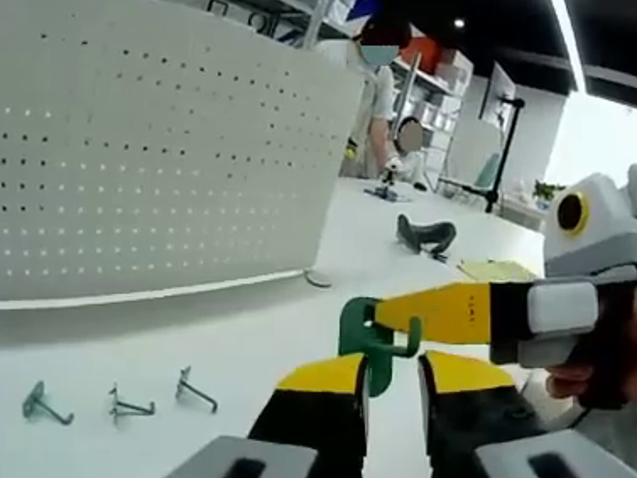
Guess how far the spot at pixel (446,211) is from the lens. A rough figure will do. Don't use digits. one hundred fifty-nine centimetres
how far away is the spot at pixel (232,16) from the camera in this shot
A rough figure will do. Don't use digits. two hundred fifty-five centimetres
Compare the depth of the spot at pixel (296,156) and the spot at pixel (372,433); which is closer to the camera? the spot at pixel (372,433)
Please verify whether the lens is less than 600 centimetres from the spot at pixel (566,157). yes
